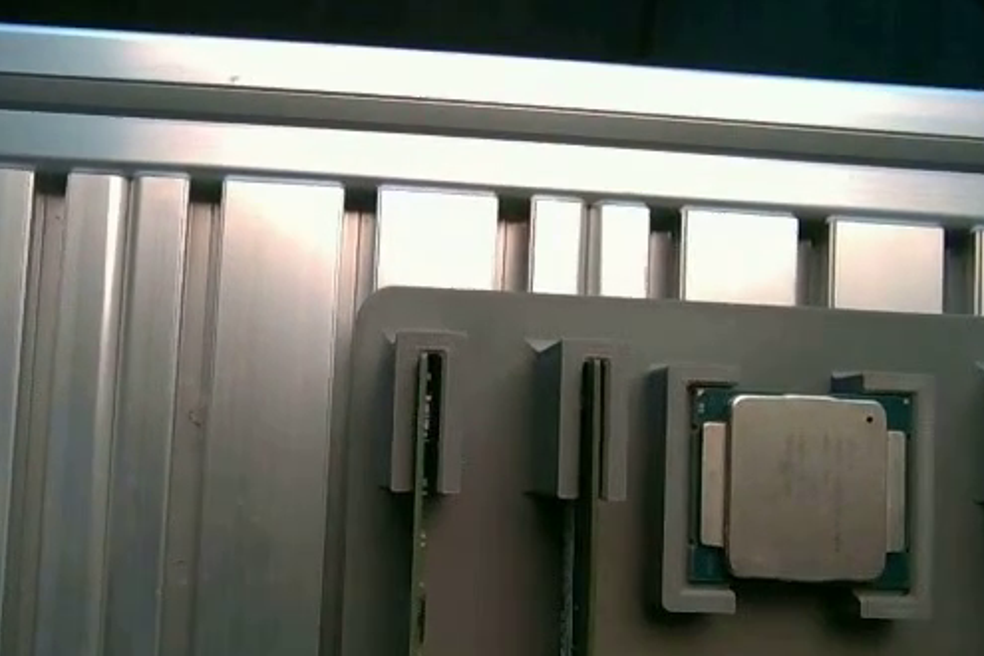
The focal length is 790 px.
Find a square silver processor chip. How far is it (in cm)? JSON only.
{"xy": [808, 490], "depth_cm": 17.9}
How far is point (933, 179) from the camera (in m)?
0.207
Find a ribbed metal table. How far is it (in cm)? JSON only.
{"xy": [138, 430], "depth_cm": 19.9}
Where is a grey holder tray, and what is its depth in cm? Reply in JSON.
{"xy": [497, 430], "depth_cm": 19.3}
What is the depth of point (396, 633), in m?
0.192
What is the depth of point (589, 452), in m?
0.168
